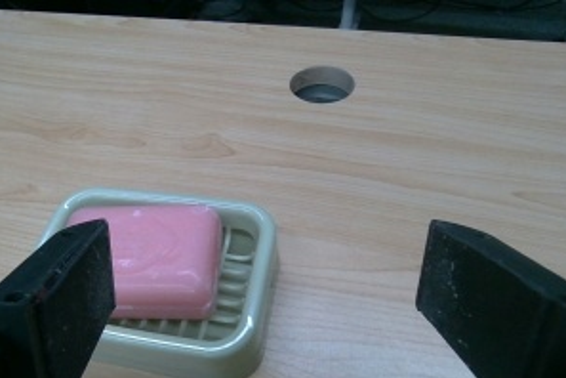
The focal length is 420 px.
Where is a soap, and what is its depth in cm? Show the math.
Pixel: (162, 235)
Edge pixels: (143, 207), (143, 317)
Apparent size = 317 - 207 = 110 px
Real size: about 5.3 cm
Depth = focal length * real size / apparent size = 420 * 5.3 / 110 = 20.2 cm
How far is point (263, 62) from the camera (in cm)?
35.0
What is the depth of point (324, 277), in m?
0.222
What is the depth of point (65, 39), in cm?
41.1
